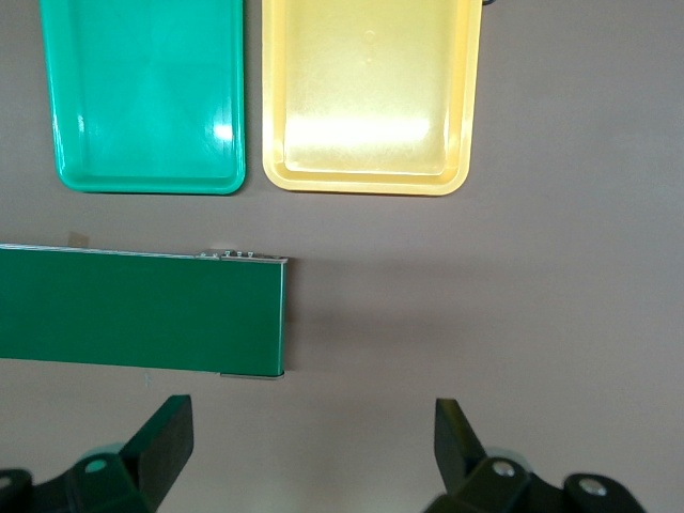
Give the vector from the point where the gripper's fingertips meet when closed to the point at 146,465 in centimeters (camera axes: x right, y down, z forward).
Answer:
(-4.5, -0.1, -4.8)

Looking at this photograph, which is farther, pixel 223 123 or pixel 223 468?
pixel 223 468

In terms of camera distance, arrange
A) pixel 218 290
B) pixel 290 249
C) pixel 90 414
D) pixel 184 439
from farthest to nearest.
1. pixel 90 414
2. pixel 290 249
3. pixel 218 290
4. pixel 184 439

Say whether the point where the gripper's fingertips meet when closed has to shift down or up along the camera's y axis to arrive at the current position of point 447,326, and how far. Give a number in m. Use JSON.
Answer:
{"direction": "down", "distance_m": 0.036}

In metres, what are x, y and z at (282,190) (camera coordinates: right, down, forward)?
(-0.084, -0.091, 0.560)

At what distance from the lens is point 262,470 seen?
2.068ft

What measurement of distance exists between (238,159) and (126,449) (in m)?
0.472

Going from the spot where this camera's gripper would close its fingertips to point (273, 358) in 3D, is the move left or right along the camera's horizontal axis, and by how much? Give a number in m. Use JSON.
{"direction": "left", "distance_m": 0.082}

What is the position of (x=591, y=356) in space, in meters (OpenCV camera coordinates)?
(0.350, 0.140, 0.582)

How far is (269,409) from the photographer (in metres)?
0.613

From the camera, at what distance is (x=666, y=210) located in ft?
1.794

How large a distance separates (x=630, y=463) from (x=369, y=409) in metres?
0.394

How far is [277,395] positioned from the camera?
1.999ft

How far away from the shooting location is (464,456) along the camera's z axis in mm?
113

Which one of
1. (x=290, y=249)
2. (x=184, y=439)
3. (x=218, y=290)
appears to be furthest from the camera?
(x=290, y=249)

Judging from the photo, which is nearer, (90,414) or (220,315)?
(220,315)

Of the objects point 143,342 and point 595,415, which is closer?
point 143,342

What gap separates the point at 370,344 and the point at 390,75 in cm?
36.5

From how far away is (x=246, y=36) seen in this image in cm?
53.1

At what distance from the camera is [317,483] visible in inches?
24.81

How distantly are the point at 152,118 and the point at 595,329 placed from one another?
0.677 m

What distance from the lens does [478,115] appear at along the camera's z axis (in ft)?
1.758

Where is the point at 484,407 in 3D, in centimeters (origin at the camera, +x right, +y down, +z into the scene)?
(20.4, 21.8, 60.0)

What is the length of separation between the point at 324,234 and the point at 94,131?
0.342 meters

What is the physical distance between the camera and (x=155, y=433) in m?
0.122

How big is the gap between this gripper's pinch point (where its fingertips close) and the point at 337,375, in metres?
0.450

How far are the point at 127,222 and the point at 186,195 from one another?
0.310ft
